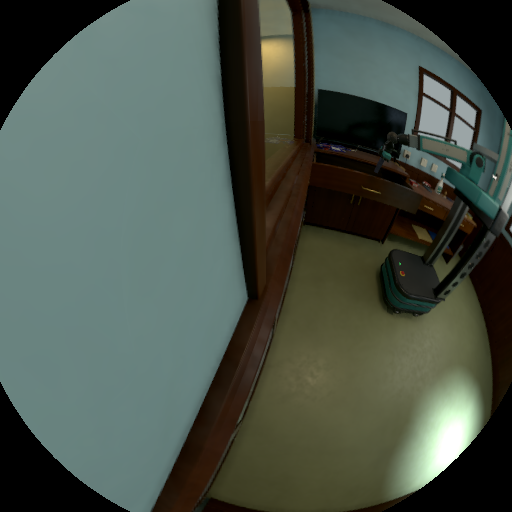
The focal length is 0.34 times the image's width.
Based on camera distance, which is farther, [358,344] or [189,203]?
[358,344]

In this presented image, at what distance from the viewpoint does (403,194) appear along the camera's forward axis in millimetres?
842

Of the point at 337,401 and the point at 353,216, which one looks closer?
the point at 337,401

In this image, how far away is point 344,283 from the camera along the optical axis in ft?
4.041

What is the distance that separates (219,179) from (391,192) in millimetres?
1305

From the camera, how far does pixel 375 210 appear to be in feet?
4.284

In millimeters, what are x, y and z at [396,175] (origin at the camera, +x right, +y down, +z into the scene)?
(1329, -762, 1114)

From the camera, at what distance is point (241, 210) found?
0.435 feet

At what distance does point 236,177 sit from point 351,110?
1.824 meters

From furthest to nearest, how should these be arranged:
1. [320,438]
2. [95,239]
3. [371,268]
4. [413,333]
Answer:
1. [371,268]
2. [413,333]
3. [320,438]
4. [95,239]

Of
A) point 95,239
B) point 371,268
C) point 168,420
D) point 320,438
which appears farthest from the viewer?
point 371,268

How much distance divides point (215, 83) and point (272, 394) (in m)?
1.106

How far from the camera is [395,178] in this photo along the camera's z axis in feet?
3.734

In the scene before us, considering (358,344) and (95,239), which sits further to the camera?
(358,344)

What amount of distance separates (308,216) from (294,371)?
1377mm

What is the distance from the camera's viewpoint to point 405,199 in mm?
857

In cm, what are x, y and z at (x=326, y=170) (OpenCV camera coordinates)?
(46.9, -56.9, 98.1)

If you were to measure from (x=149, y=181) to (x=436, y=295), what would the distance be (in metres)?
1.552

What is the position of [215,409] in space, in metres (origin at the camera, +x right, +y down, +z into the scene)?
(-0.044, 0.168, 0.131)

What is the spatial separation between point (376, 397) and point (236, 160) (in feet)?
4.263

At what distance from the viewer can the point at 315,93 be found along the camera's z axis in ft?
3.650

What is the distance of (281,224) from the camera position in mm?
349

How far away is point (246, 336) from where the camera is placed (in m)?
0.195
